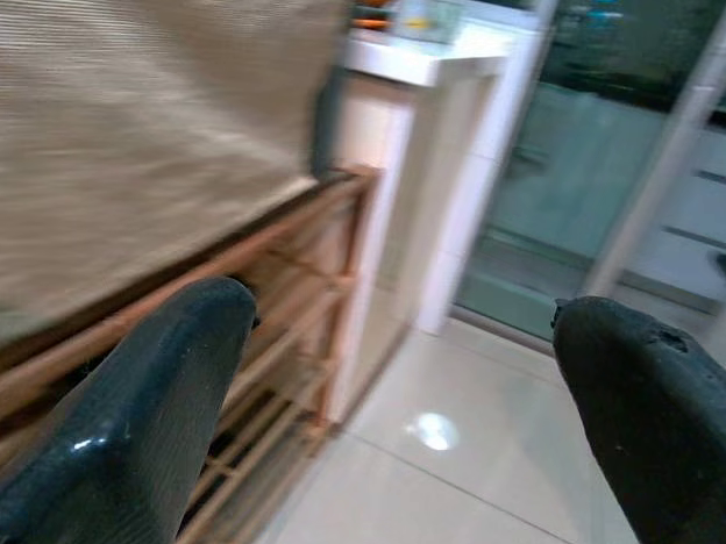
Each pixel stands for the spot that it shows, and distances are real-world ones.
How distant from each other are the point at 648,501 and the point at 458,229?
3.622ft

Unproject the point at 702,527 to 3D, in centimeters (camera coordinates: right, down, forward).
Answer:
(4.6, 3.4, 6.4)

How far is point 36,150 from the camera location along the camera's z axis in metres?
0.23

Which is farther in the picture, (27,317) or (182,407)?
(27,317)

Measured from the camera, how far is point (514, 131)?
3.737ft

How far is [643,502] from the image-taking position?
75mm

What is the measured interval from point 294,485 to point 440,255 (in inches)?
24.74

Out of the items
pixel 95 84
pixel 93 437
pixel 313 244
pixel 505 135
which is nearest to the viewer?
pixel 93 437

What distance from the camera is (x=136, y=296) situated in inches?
13.10

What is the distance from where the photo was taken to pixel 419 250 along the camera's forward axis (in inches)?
39.55

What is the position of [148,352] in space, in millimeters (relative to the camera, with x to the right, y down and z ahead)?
(-30, 11, 67)

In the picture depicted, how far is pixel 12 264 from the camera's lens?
0.796ft

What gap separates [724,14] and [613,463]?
3.957ft

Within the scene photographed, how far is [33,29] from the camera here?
0.688ft

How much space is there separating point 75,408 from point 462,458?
3.416ft

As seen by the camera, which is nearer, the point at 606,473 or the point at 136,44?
the point at 606,473

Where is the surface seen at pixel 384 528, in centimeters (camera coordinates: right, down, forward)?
(3.9, 46.9, 86.3)

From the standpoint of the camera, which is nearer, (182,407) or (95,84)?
(182,407)

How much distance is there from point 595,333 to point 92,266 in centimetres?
28.6

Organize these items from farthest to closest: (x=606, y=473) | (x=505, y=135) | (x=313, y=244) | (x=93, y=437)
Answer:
(x=505, y=135), (x=313, y=244), (x=606, y=473), (x=93, y=437)

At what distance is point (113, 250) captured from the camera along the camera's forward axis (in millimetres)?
292

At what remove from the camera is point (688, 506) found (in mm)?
66
